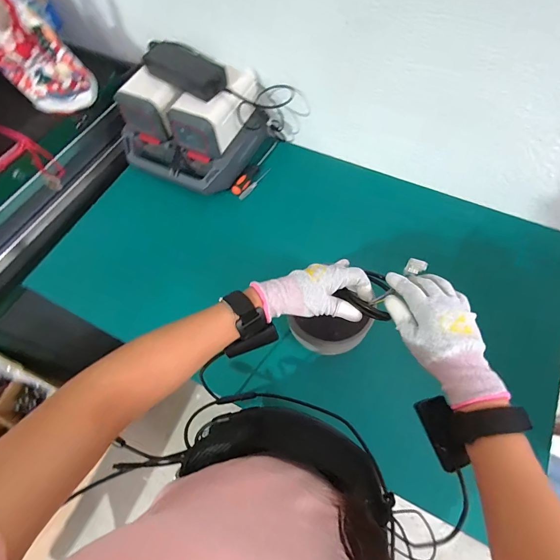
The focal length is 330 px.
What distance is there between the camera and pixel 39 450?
0.217 m

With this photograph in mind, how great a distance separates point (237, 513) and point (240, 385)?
0.364 m

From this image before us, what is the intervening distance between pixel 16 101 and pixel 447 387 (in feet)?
3.118

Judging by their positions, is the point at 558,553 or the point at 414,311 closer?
the point at 558,553

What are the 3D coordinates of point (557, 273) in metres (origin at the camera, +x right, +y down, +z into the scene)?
(0.542, -0.012, 0.645)

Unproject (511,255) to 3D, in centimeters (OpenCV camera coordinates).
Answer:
(50.3, -5.3, 71.5)

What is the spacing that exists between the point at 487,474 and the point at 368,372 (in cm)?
30.7

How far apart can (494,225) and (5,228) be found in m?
1.071

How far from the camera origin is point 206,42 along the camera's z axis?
104.6 cm

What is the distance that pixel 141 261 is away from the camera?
38.66 inches

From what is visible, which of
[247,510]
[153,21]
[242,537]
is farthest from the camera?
[153,21]

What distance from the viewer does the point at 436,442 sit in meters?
0.341

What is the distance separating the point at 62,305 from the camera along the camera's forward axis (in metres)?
0.834

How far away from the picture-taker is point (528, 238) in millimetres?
703

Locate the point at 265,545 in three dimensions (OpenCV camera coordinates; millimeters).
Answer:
(-9, 161, 198)

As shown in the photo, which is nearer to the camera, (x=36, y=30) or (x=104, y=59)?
(x=36, y=30)

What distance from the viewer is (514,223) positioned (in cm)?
73.3

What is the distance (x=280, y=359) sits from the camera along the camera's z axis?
1.943 feet

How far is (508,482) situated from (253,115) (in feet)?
2.556

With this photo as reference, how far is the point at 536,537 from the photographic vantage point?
0.255 m

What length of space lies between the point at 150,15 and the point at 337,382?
105.5cm

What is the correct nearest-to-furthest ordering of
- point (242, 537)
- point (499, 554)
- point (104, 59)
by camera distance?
point (242, 537), point (499, 554), point (104, 59)

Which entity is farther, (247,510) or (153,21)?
(153,21)
